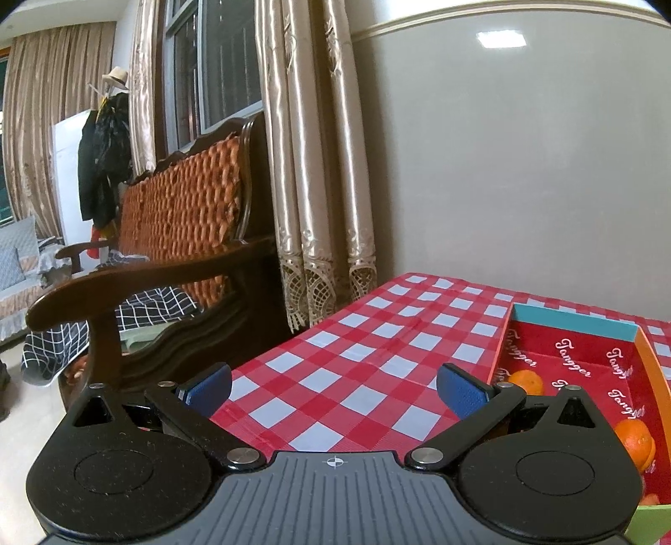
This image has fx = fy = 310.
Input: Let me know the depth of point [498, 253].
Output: 0.518m.
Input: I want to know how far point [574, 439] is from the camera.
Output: Roughly 0.054m.
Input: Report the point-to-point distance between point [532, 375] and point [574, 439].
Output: 0.197m
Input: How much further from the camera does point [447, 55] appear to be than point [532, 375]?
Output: Roughly 0.223m.
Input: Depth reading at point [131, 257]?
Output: Point [131, 257] sits about 1.345m away.
